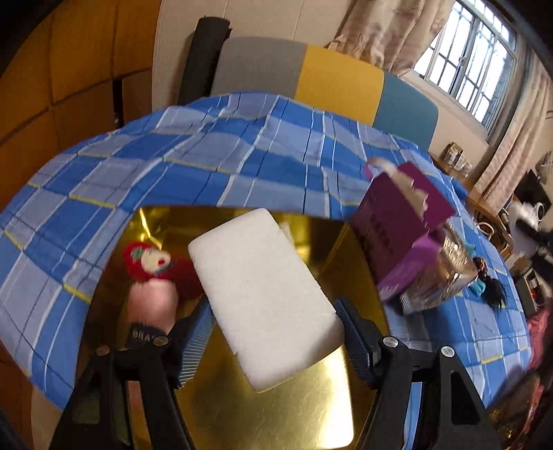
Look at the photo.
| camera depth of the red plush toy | 19cm |
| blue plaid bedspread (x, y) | (207, 163) |
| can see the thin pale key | no |
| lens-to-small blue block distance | not found |
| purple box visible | yes |
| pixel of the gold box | (311, 398) |
